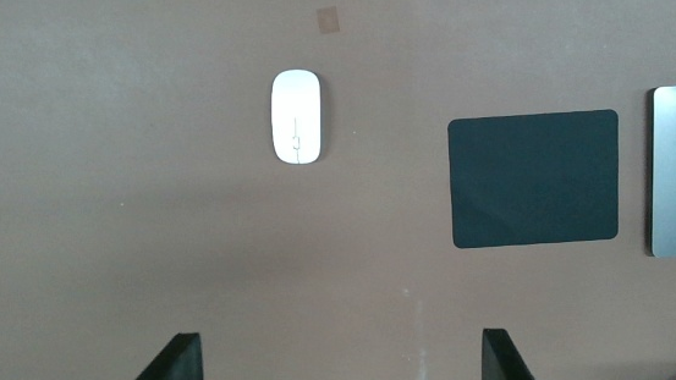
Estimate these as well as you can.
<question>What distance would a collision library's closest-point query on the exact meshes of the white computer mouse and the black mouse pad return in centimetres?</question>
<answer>15.7</answer>
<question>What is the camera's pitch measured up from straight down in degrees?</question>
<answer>13</answer>
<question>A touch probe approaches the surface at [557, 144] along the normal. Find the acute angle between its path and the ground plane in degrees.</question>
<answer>90</answer>
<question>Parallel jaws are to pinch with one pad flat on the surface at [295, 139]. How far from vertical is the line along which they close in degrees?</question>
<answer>1</answer>
